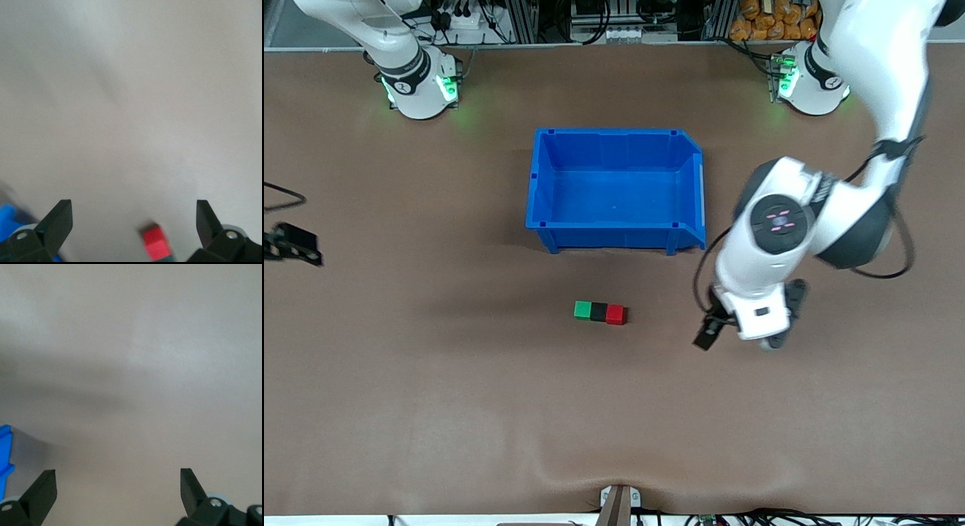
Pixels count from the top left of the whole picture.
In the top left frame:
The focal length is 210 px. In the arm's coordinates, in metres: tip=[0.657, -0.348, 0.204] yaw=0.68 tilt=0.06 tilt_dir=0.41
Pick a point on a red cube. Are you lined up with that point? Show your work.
Red cube: at (154, 243)
Where the gripper would land: (134, 158)
Offset right in the image ≈ 0.030 m
Offset up in the image ≈ -0.145 m
Image right, in the arm's axes = (cos(yaw), sin(yaw)) = (cos(0.68), sin(0.68)) = (0.778, 0.629)
Image up, in the arm's axes = (-sin(yaw), cos(yaw)) = (-0.629, 0.778)
Move = offset right × image right + offset up × image up = 0.030 × (0.778, 0.629) + (-0.145) × (-0.629, 0.778) = (0.115, -0.094) m
New position = tip + move = (0.657, -0.348) + (0.115, -0.094) = (0.772, -0.442) m
Length of the move = √(0.115² + (-0.094)²) = 0.149 m
Lined up (within 0.02 m)? 0.149 ≥ 0.02, so no
